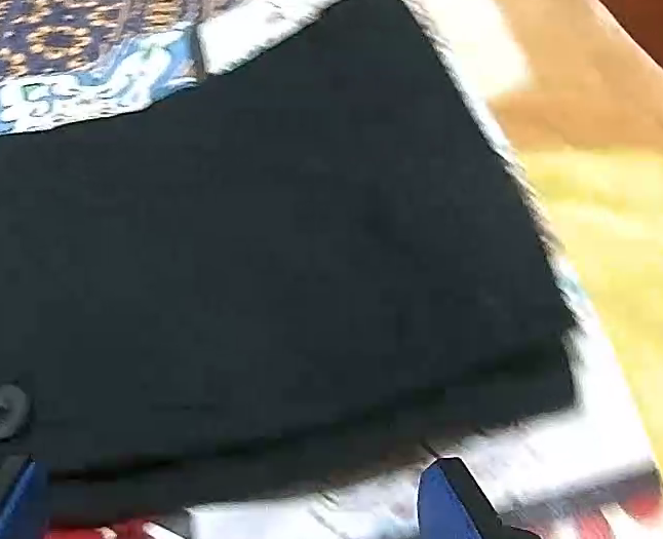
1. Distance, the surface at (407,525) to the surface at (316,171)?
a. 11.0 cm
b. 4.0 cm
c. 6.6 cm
a
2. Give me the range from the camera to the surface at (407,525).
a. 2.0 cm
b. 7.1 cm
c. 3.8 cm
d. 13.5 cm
d
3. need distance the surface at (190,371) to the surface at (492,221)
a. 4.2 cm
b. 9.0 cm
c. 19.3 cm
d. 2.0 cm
b
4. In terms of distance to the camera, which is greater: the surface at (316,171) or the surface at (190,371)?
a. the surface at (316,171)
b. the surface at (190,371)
a
